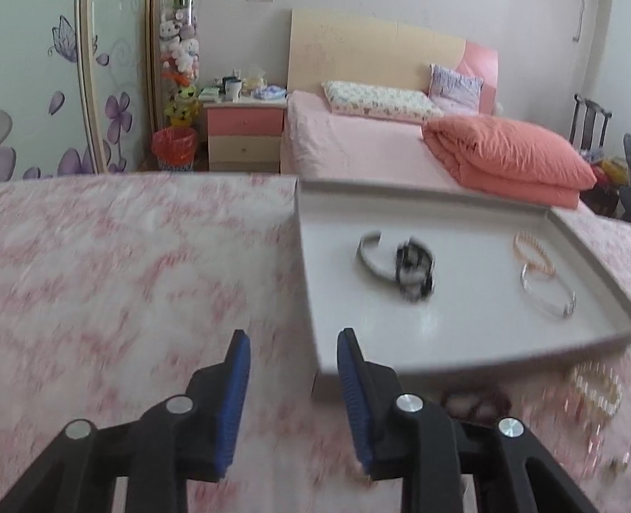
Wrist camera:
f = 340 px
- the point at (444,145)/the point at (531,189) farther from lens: the point at (444,145)
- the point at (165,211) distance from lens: 0.31 meters
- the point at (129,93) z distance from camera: 1.53 meters
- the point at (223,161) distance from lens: 1.93 meters
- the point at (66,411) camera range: 0.14 meters
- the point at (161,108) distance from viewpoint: 1.95 meters
